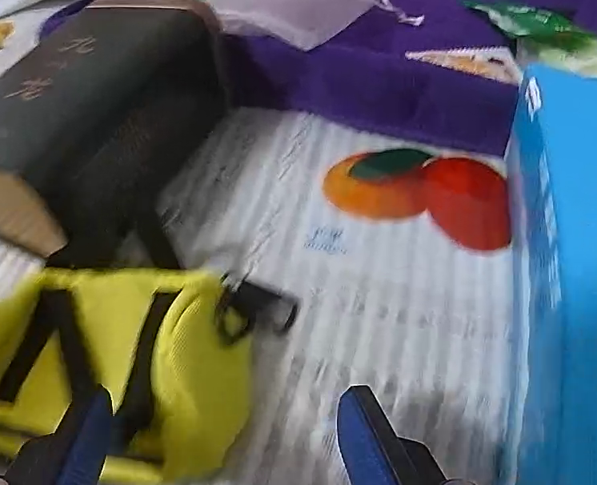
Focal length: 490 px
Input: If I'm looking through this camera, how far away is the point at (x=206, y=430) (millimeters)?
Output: about 126 mm
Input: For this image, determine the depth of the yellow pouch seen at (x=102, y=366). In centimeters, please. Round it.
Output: about 14 cm
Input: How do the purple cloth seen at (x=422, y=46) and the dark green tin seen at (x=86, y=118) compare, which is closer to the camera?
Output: the dark green tin
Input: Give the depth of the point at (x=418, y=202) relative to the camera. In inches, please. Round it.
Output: about 8 in
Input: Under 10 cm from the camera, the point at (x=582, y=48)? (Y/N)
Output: N
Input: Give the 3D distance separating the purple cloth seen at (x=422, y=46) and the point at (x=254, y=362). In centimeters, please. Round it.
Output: about 21 cm
